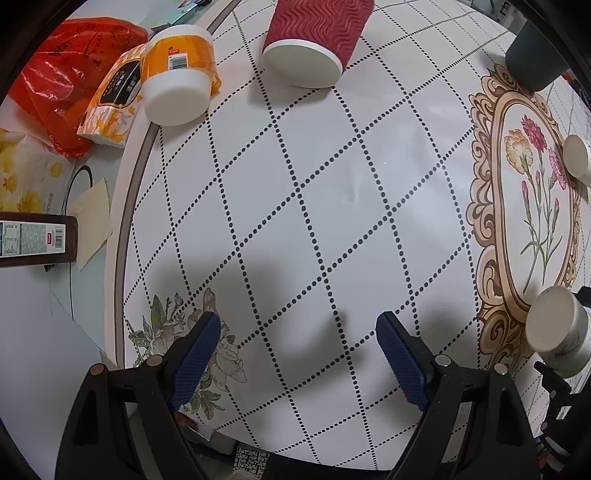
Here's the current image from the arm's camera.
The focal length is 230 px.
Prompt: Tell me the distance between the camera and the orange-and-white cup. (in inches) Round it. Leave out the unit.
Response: 5

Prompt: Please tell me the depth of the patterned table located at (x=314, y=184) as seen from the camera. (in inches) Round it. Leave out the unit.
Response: 6

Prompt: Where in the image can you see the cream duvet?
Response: Not in view.

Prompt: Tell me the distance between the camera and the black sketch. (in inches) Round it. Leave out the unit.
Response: Not in the image.

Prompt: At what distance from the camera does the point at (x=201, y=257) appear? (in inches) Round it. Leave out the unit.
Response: 7

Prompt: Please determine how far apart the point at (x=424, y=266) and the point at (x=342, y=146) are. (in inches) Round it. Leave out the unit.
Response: 4

